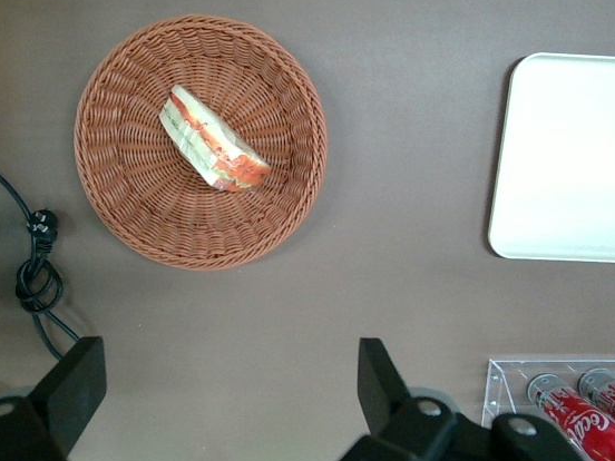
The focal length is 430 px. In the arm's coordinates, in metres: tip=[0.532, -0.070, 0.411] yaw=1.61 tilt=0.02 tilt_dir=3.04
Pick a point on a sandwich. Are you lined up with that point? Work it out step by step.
Sandwich: pixel (212, 141)
Where the gripper would land: (255, 201)
Error right in the image ~ -0.040 m
Error up in the image ~ 0.076 m
Image right, in the arm's axes = (cos(yaw), sin(yaw)) = (cos(1.61), sin(1.61)) = (-0.039, 0.999)
Image up, in the arm's axes = (-sin(yaw), cos(yaw)) = (-0.999, -0.039)
Move = error right * image right + error up * image up = -0.040 * (-0.039, 0.999) + 0.076 * (-0.999, -0.039) = (-0.074, -0.043) m
Goal = tip + move = (0.532, -0.070) + (-0.074, -0.043) = (0.458, -0.113) m
Distance to move = sqrt((-0.074)**2 + (-0.043)**2) = 0.086 m
Lined up (within 0.02 m)? 0.086 >= 0.02, so no
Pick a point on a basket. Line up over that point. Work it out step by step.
Basket: pixel (129, 212)
Where the gripper would land: (255, 201)
Error right in the image ~ -0.154 m
Error up in the image ~ -0.009 m
Image right, in the arm's axes = (cos(yaw), sin(yaw)) = (cos(1.61), sin(1.61)) = (-0.039, 0.999)
Image up, in the arm's axes = (-sin(yaw), cos(yaw)) = (-0.999, -0.039)
Move = error right * image right + error up * image up = -0.154 * (-0.039, 0.999) + (-0.009) * (-0.999, -0.039) = (0.015, -0.153) m
Goal = tip + move = (0.532, -0.070) + (0.015, -0.153) = (0.547, -0.223) m
Distance to move = sqrt(0.015**2 + (-0.153)**2) = 0.154 m
Lined up before the move (within 0.02 m)? 0.154 >= 0.02, so no
